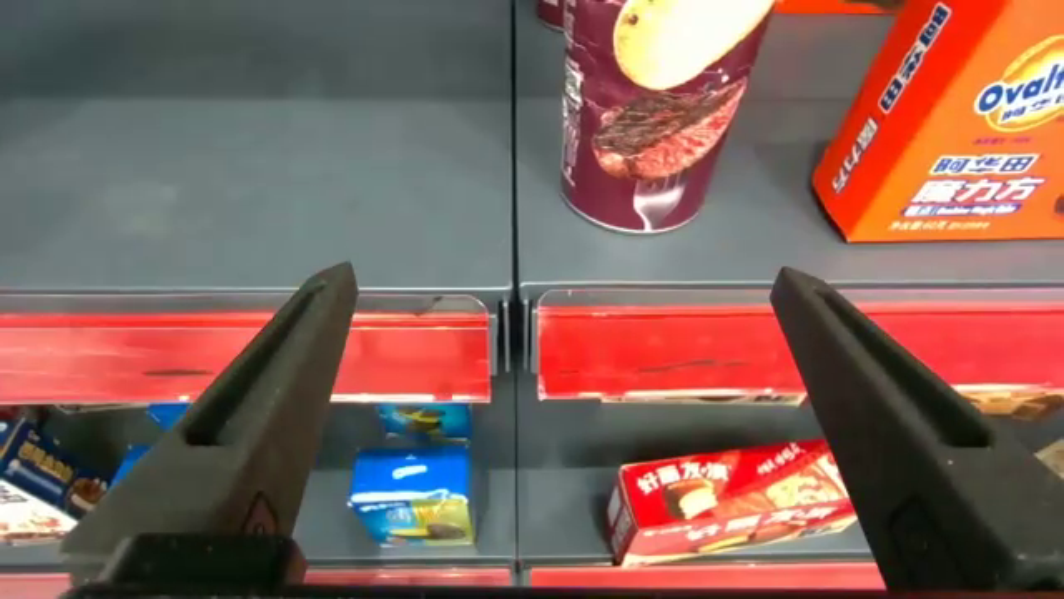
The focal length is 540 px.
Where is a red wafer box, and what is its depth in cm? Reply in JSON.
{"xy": [707, 504], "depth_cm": 45.8}
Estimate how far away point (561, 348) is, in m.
0.218
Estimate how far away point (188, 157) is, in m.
0.267
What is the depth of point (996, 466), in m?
0.073
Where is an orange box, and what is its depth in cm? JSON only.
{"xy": [940, 168], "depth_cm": 20.1}
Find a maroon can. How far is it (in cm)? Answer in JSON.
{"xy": [662, 52], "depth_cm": 17.5}
